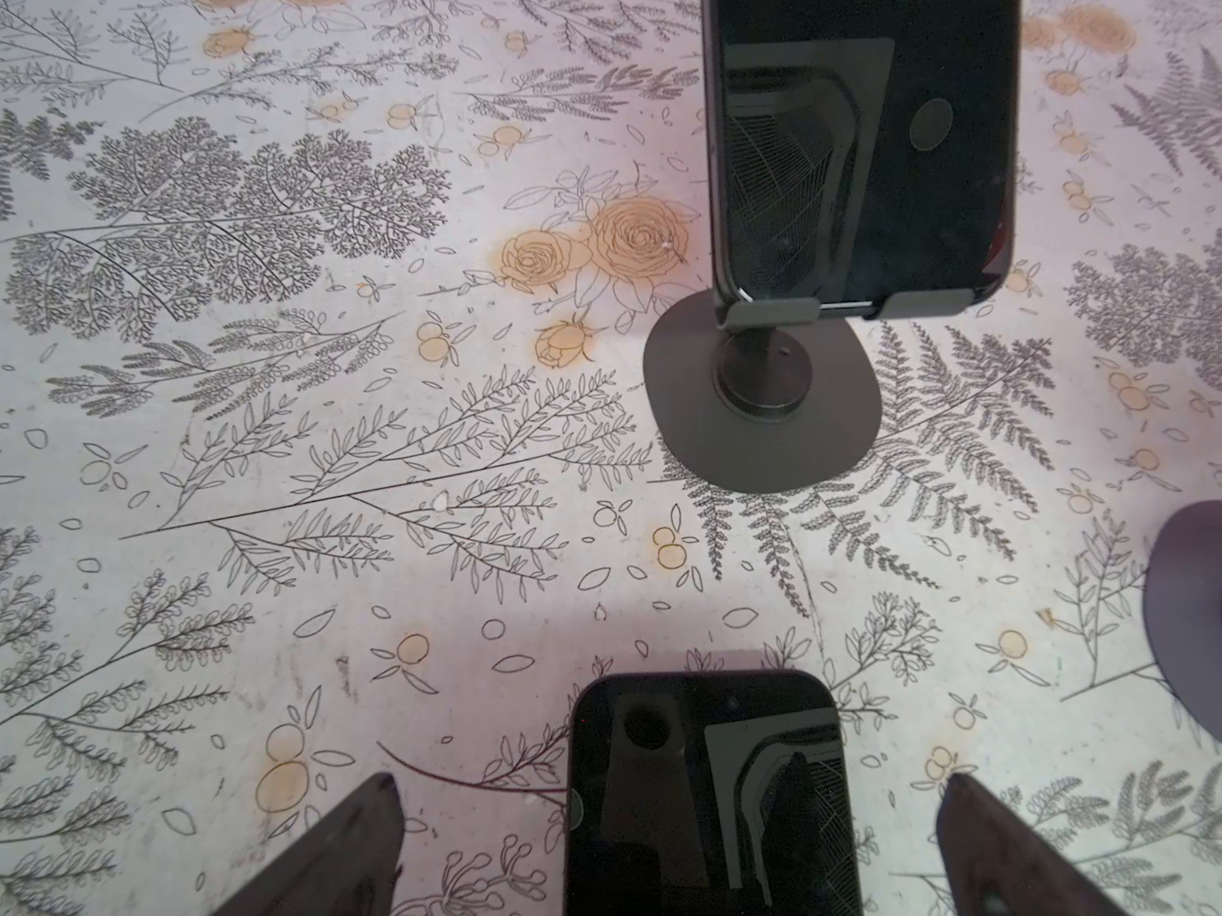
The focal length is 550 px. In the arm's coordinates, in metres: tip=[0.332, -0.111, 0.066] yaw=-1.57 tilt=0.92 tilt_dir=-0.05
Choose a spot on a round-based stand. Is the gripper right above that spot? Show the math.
Round-based stand: at (765, 403)
Going straight down, the gripper lands at: (667, 785)
Gap right in the picture ≈ 0.032 m
Gap up in the picture ≈ 0.105 m
Picture right, in the arm's axes = (cos(yaw), sin(yaw)) = (cos(-1.57), sin(-1.57)) = (0.001, -1.000)
Picture up, in the arm's axes = (-sin(yaw), cos(yaw)) = (1.000, 0.001)
Move = gap right · picture right + gap up · picture up = 0.032 · (0.001, -1.000) + 0.105 · (1.000, 0.001) = (0.105, -0.032) m
Target = tip + move = (0.332, -0.111) + (0.105, -0.032) = (0.437, -0.143) m
Length of the move = √(0.105² + (-0.032)²) = 0.110 m
Lined up (within 0.02 m)? 0.110 ≥ 0.02, so no
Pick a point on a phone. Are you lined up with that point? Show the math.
Phone: at (710, 841)
Going straight down, the gripper lands at: (667, 785)
Gap right in the picture ≈ 0.011 m
Gap up in the picture ≈ -0.011 m
Picture right, in the arm's axes = (cos(yaw), sin(yaw)) = (cos(-1.57), sin(-1.57)) = (0.001, -1.000)
Picture up, in the arm's axes = (-sin(yaw), cos(yaw)) = (1.000, 0.001)
Move = gap right · picture right + gap up · picture up = 0.011 · (0.001, -1.000) + (-0.011) · (1.000, 0.001) = (-0.011, -0.011) m
Target = tip + move = (0.332, -0.111) + (-0.011, -0.011) = (0.321, -0.122) m
Length of the move = √((-0.011)² + (-0.011)²) = 0.016 m
Lined up (within 0.02 m)? 0.016 < 0.02, so yes
